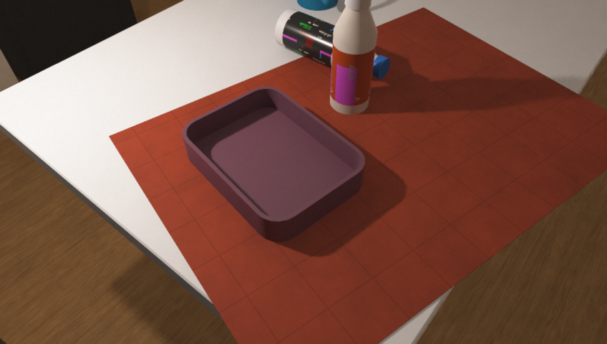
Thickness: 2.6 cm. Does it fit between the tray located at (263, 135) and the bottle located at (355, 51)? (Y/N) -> Y
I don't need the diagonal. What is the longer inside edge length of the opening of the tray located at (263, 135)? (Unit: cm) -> 18.2
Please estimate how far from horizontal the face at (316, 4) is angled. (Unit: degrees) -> 85
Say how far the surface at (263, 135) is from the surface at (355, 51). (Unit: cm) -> 15.2
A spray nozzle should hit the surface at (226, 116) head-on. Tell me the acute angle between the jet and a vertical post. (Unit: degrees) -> 90
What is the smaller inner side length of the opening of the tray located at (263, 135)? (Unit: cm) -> 13.2
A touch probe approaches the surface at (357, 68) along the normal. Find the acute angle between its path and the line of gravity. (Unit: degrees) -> 90
